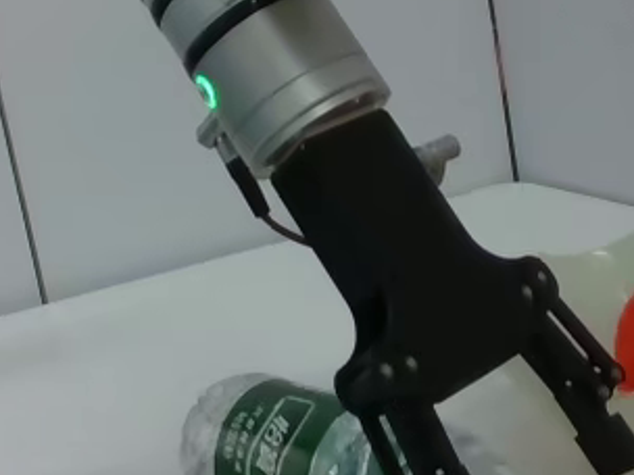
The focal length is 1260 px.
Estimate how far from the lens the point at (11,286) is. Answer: 920 millimeters.
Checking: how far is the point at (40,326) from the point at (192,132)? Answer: 192 millimeters.
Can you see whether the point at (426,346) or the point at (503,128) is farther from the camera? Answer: The point at (503,128).
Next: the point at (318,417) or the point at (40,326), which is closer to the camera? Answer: The point at (318,417).
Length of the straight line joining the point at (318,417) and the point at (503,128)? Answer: 607 millimeters.
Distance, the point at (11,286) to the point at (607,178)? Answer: 447 millimeters.
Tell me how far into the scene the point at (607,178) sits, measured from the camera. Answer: 947 millimeters.
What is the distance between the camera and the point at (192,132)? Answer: 955 millimeters.
